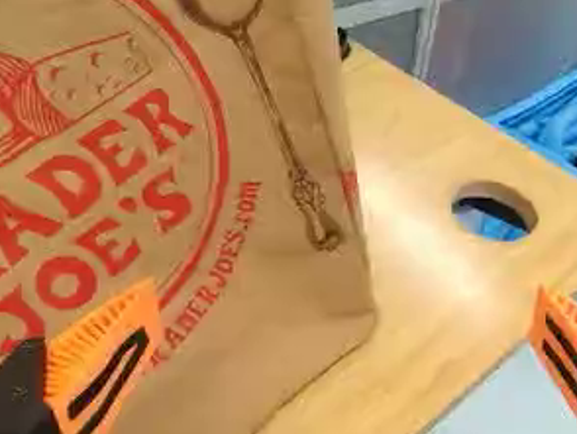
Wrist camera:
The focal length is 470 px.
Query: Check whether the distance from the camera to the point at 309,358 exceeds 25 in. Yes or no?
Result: No.
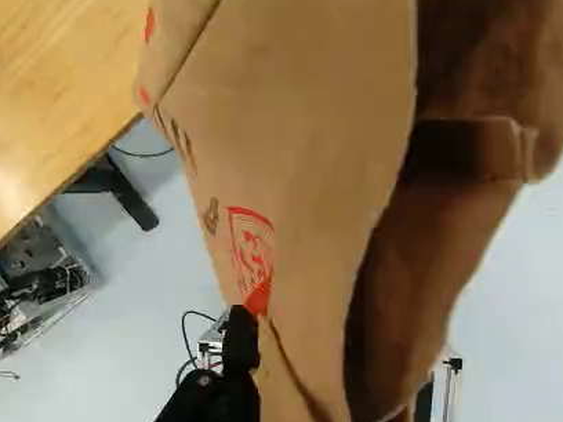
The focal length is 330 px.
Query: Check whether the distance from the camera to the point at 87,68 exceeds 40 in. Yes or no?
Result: No.
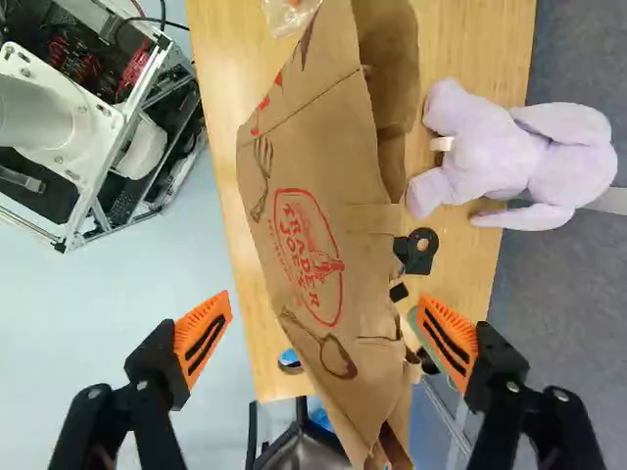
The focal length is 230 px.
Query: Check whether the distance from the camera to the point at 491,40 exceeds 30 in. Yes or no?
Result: No.
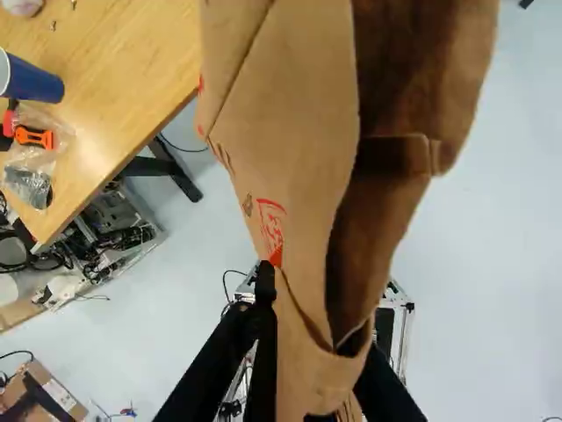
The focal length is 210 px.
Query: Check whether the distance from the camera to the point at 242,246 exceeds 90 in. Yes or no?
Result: No.
